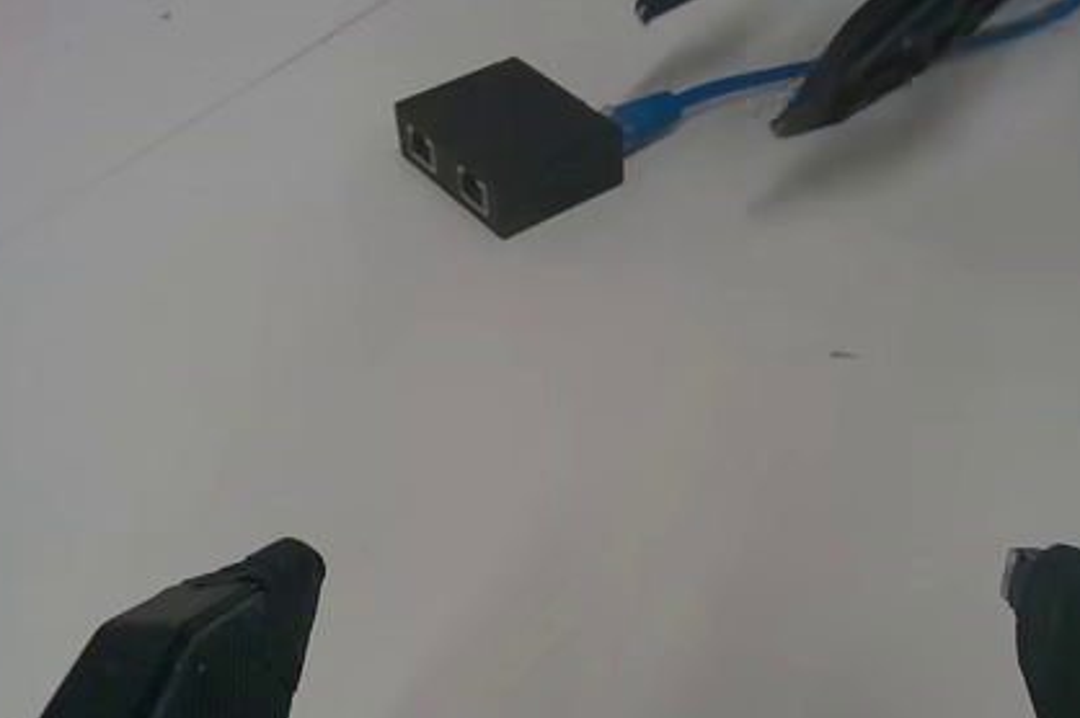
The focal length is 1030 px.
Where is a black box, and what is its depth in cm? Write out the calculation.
Pixel: (510, 143)
Edge pixels: (435, 178), (590, 107)
Size in pixels = √((590 − 435)² + (178 − 107)²) = 170 px
True size ≈ 5.0 cm
Distance from the camera = focal length × true size ÷ size in pixels = 1030 × 5.0 ÷ 170 = 30.3 cm
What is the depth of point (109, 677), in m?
0.070
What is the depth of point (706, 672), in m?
0.190
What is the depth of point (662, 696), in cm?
18.8
